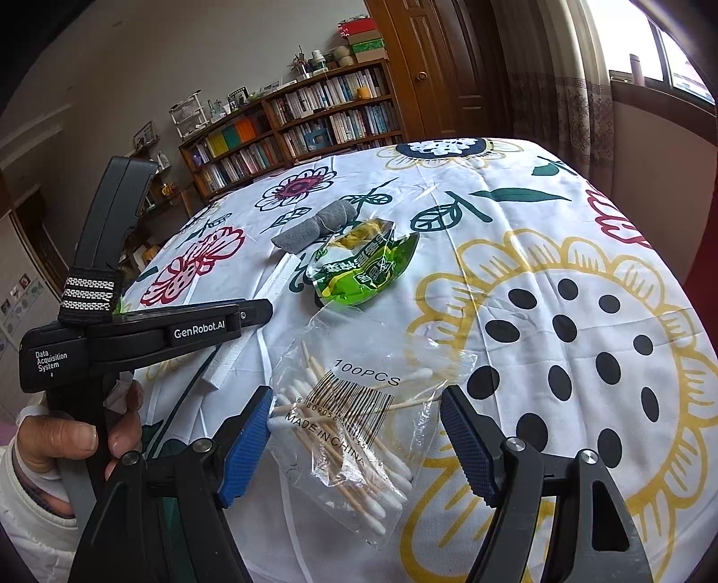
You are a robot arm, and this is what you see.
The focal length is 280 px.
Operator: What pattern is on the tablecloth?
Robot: Large colorful flowers and leaves
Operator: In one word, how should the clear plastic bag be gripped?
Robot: Gently
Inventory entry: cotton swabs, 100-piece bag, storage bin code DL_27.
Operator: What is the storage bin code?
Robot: DL_27
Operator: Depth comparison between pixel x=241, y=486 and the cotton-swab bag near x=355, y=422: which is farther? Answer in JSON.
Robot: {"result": "cotton-swab bag near x=355, y=422"}
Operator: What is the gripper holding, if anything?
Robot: The gripper is holding a clear plastic bag of cotton swabs between its blue pads.
